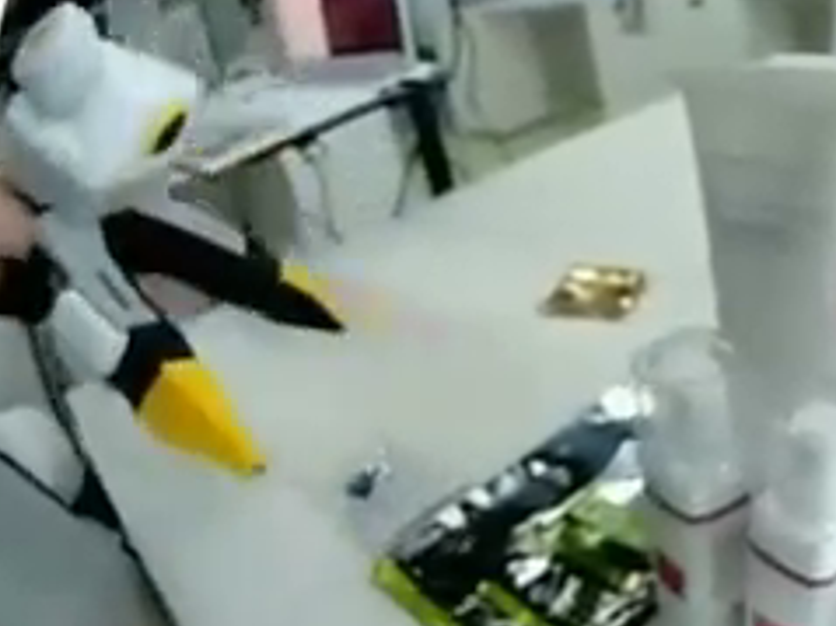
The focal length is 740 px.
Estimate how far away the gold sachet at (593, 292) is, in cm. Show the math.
Physical size ≈ 6.5 cm
Endpoints: (550, 292), (645, 292)
Size in pixels = 645 − 550 = 95 px
Distance from the camera = focal length × physical size ÷ size in pixels = 740 × 6.5 ÷ 95 = 50.6 cm
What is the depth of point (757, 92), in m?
0.168
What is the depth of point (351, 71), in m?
0.811
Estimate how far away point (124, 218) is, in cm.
29.9
